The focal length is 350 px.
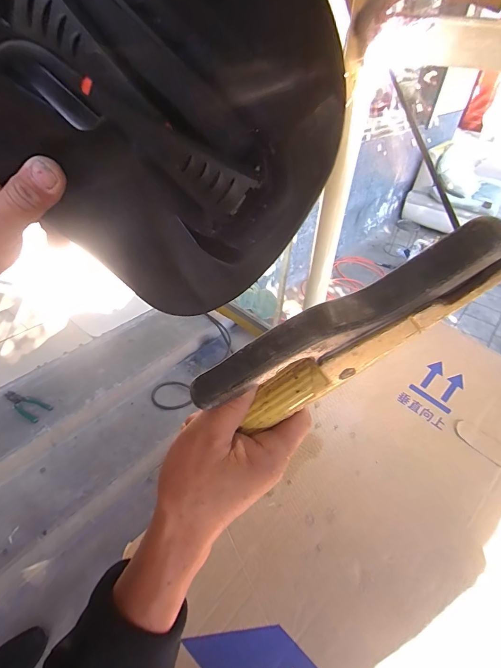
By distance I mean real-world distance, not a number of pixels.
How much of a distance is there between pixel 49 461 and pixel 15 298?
0.87 metres

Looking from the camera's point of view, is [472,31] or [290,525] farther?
[290,525]

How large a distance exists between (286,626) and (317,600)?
55 millimetres

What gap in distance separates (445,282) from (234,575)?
523mm

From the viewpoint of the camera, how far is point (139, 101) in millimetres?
178

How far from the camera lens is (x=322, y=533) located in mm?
502

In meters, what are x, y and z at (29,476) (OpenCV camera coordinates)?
(-0.747, 0.486, 1.162)

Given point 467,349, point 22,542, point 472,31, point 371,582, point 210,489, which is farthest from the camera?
point 22,542

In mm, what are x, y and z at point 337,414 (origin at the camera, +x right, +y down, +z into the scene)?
(148, 138, 582)

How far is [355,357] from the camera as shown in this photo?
221mm

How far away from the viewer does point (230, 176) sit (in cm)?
18.4

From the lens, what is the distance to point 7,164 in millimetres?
244

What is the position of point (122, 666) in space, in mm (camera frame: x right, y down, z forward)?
(-84, 219, 220)

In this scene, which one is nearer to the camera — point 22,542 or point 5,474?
point 22,542

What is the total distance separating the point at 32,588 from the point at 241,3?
144.8 centimetres

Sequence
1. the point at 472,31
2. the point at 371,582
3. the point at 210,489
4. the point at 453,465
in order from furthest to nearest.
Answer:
the point at 453,465 > the point at 371,582 > the point at 472,31 > the point at 210,489

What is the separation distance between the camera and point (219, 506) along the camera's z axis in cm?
23.5

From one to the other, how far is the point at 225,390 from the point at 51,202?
0.621 ft

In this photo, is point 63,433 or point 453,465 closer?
point 453,465

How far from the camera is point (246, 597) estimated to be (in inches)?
19.55

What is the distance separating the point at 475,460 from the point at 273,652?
0.40 metres

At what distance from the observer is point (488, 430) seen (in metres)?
0.53

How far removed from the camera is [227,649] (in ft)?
1.56
